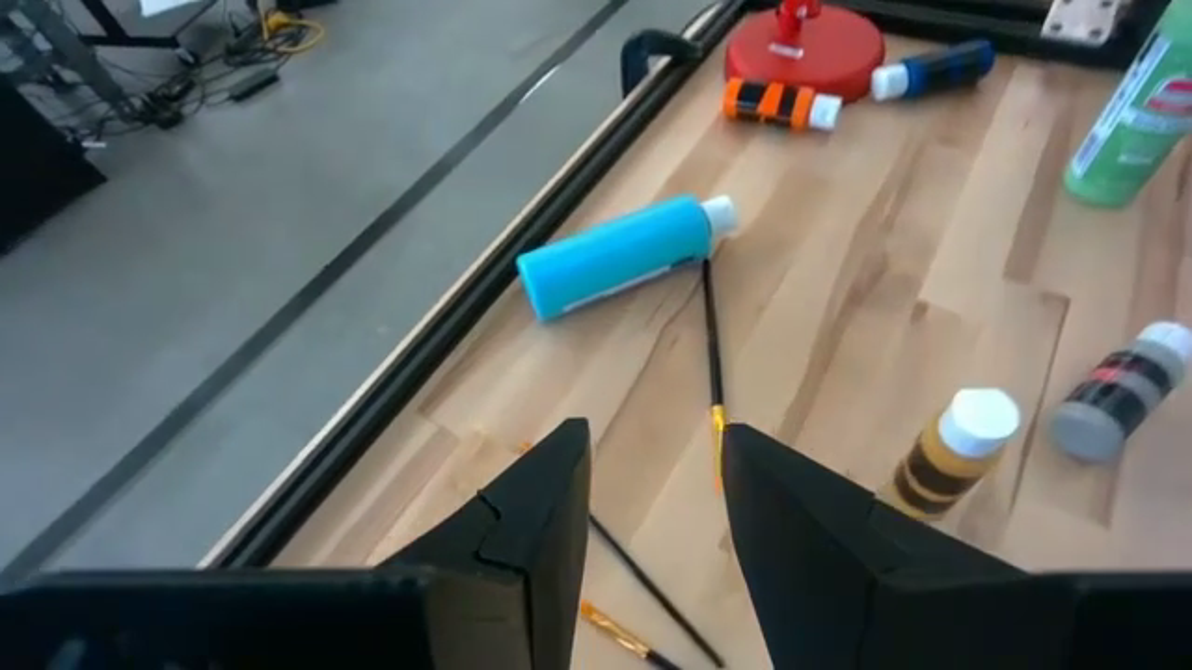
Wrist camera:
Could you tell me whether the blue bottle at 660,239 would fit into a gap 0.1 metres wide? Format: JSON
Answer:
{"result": true}
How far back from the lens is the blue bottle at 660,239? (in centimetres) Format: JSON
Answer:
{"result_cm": 42.6}
